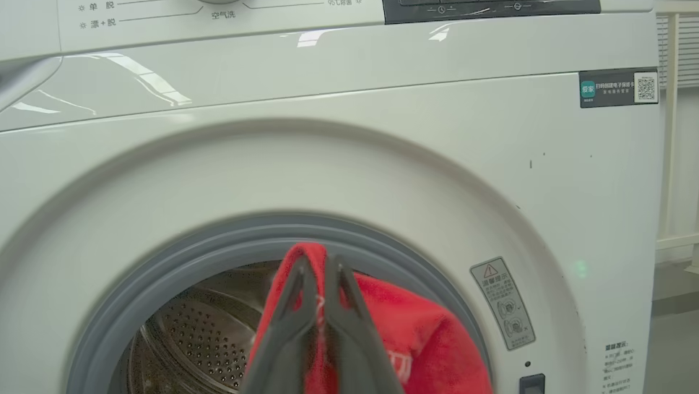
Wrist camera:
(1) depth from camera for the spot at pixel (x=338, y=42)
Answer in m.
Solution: 0.214m.
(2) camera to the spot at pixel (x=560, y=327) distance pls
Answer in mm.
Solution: 278mm.
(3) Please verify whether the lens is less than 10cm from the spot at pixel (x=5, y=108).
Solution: No.
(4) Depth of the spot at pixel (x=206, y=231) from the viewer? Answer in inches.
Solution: 9.1in.
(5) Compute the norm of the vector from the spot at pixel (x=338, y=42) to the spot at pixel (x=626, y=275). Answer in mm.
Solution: 259mm.
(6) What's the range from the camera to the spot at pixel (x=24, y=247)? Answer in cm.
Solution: 20.3cm.
